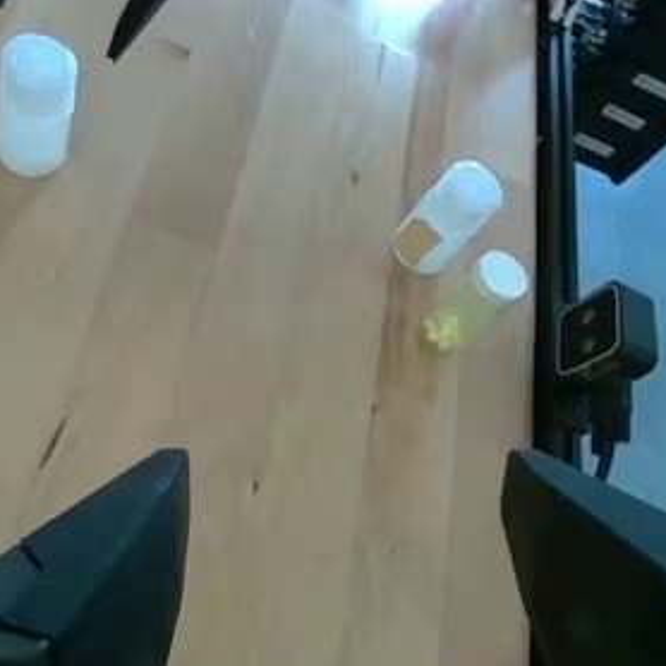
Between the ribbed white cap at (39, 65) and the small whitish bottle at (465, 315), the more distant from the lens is the small whitish bottle.
